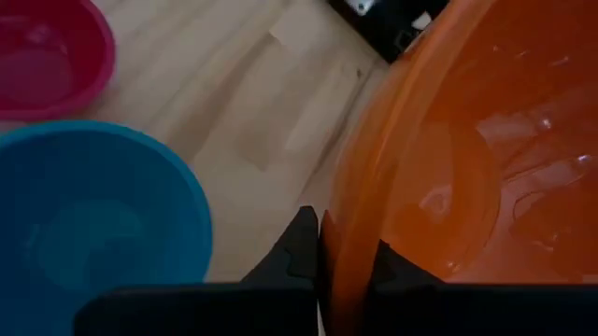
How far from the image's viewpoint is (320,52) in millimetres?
400

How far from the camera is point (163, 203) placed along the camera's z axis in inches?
9.63

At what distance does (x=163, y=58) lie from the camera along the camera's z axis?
29.7 centimetres

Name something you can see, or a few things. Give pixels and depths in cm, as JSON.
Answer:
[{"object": "blue bowl", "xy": [93, 215], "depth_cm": 23.8}, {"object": "pink bowl", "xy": [45, 54], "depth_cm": 23.9}]

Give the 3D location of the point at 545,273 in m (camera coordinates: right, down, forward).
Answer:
(0.125, 0.053, 0.153)

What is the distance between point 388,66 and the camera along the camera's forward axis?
461mm

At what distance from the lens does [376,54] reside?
1.489ft

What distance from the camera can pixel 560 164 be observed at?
0.488ft

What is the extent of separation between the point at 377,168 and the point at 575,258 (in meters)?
0.158

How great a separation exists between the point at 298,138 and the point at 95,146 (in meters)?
0.202

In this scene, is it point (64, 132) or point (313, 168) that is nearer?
point (64, 132)

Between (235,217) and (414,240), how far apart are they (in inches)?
7.66

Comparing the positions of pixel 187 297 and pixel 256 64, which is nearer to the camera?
pixel 187 297

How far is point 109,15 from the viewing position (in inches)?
11.08

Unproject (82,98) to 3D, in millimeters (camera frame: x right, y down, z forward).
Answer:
(-155, -52, 212)

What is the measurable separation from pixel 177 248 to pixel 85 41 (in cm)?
18.2

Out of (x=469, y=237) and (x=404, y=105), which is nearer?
(x=404, y=105)

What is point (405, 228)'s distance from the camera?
0.452 feet
